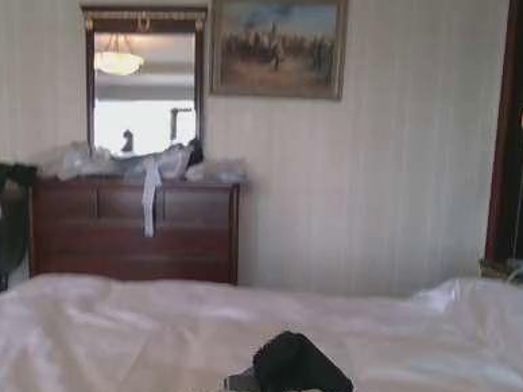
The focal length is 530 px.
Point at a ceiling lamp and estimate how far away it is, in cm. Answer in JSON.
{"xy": [117, 59], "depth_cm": 314.3}
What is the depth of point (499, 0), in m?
3.112
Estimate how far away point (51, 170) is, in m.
2.895
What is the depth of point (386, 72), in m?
3.190
